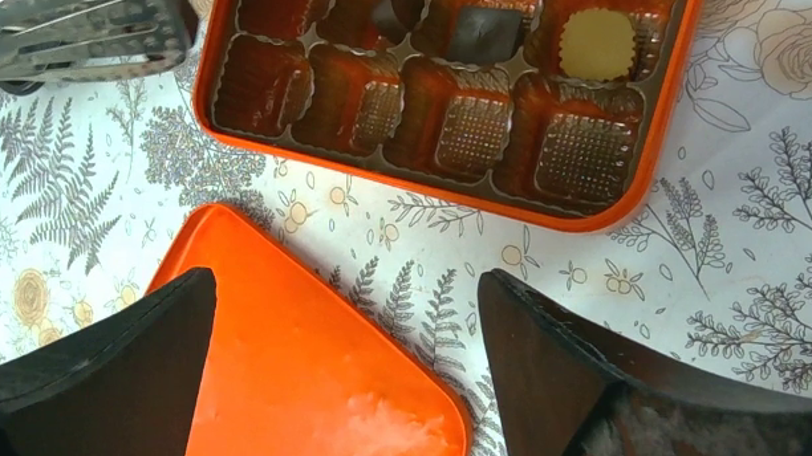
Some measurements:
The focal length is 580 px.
Prompt: Before grasping the orange compartmented box near (520,134), should you move the gripper right?
A) No B) Yes
Response: B

Prompt: What's the forward offset of the orange lid from the fingertips along the tool axis, in millimetres? A rough figure will do.
Response: 9 millimetres.

Prompt: Please estimate how far the orange compartmented box near (520,134) lies ahead of the gripper tips along its pointing axis.
A) 233 millimetres B) 134 millimetres C) 77 millimetres
Response: C

Prompt: From the jaws, how far left or right is the orange lid, in millimetres? A rough figure will do.
Response: 8 millimetres to the left.

